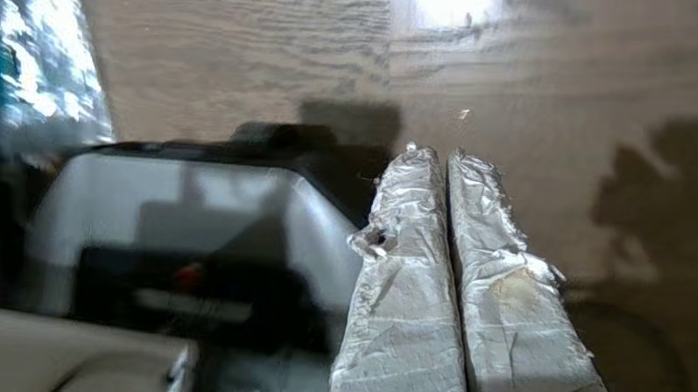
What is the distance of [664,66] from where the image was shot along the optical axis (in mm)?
626

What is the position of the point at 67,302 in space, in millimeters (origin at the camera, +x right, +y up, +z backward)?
(-320, -122, -664)

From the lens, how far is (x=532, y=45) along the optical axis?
66.7 cm

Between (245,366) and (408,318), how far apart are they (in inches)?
22.24

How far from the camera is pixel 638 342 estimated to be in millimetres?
729

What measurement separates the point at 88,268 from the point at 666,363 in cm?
73.8

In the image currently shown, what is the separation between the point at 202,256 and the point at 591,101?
48.2cm

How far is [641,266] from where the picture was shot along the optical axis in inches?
27.49

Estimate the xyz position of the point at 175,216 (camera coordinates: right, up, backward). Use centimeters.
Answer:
(-17.3, -2.1, -57.9)

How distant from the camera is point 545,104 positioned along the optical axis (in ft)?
2.233

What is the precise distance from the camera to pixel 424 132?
2.422 feet

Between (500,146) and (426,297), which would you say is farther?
(500,146)

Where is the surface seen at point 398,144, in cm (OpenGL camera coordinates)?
(6.6, 6.7, -74.2)

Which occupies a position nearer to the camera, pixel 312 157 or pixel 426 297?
pixel 426 297

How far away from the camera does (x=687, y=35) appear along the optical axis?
1.998 feet

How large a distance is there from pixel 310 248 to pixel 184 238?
13.8 cm

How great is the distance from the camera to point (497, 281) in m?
0.078

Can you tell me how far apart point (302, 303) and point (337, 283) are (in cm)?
4.6

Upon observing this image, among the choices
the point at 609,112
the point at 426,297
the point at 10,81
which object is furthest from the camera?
the point at 10,81

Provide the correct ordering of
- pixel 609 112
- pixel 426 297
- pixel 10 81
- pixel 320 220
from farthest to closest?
pixel 10 81 → pixel 609 112 → pixel 320 220 → pixel 426 297

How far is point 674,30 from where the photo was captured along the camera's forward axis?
2.009 feet

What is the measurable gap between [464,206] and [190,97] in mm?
797

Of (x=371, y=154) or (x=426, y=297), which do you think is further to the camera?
(x=371, y=154)
